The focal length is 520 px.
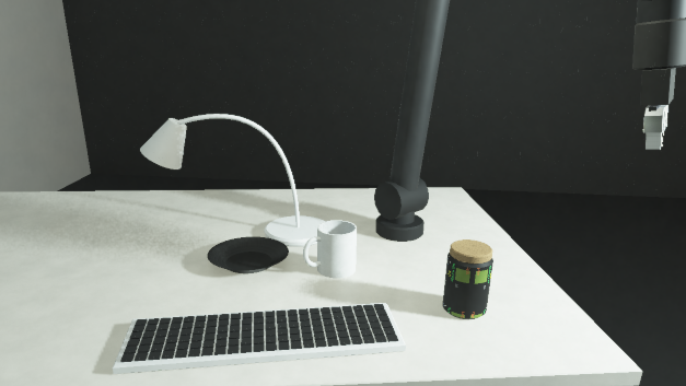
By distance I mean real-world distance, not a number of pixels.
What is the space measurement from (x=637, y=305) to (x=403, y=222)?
1.852m

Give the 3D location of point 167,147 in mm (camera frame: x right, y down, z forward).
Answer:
(-377, -97, 1120)

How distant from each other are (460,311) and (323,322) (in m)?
0.238

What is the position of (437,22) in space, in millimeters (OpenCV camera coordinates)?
(187, -337, 1047)

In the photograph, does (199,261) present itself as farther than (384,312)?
Yes

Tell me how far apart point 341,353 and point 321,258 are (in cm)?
27.9

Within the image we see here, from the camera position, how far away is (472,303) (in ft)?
2.869

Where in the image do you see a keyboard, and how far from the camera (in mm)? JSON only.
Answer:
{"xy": [257, 337], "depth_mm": 800}

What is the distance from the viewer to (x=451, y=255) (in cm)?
88.1

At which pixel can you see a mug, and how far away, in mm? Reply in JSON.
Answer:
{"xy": [334, 248], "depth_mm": 1009}

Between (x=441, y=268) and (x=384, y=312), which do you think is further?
(x=441, y=268)

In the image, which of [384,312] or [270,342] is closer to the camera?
[270,342]

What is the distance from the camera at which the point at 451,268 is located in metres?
0.878

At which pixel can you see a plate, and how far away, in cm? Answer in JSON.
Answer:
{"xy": [247, 254], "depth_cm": 111.9}

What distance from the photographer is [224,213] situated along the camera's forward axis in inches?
53.66

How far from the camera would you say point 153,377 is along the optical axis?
0.729 m

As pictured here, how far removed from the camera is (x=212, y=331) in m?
0.812

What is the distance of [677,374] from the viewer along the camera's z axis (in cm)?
197.3

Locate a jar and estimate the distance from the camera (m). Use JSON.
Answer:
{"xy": [467, 279], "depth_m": 0.862}

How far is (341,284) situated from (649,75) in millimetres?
615

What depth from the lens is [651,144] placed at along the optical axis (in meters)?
0.789
